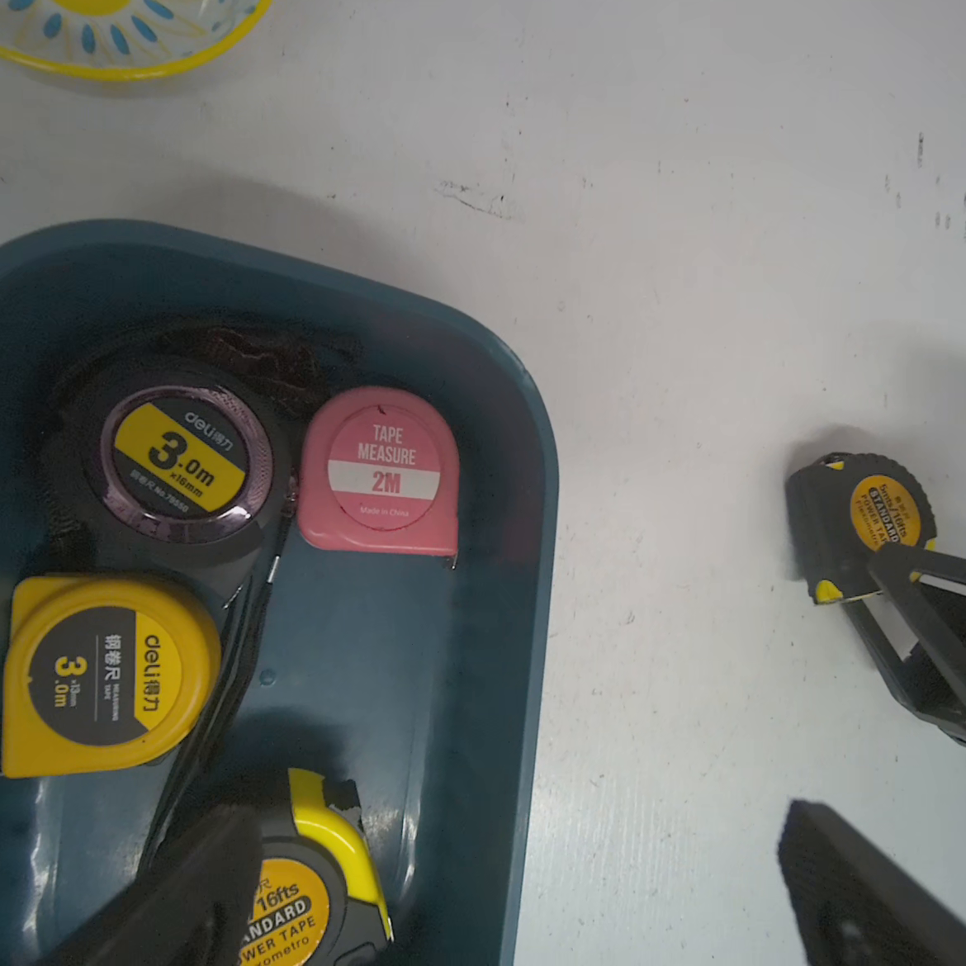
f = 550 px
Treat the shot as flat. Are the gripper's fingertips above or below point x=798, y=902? above
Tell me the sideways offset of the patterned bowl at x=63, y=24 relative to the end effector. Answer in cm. 13 to the left
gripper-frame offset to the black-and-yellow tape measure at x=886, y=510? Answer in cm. 22 to the right, 5 down and 20 forward
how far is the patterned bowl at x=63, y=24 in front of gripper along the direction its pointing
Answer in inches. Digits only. 6
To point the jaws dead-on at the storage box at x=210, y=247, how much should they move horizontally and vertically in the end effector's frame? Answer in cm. 7 to the left and 8 up
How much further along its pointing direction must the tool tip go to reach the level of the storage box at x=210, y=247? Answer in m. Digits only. 0.10
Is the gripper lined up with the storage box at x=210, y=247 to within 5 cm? nope
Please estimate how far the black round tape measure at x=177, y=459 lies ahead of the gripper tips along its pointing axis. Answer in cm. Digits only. 9
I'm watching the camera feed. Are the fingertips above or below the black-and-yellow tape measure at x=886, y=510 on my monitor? below
